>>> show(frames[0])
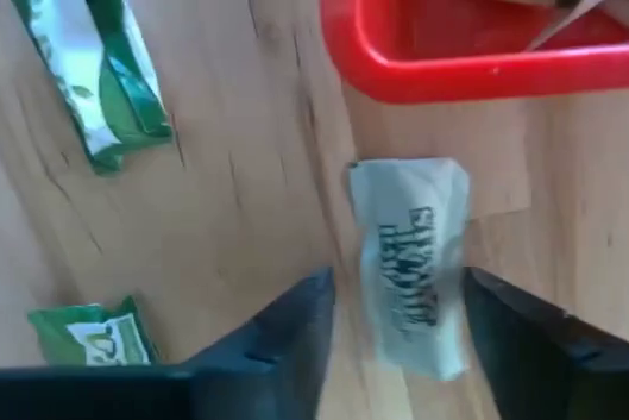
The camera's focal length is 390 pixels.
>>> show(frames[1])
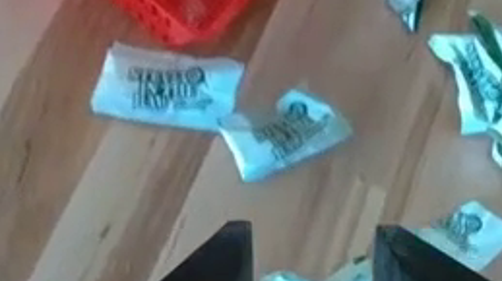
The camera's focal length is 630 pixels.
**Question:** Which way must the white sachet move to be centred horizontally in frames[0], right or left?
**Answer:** left

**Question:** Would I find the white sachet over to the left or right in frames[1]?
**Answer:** left

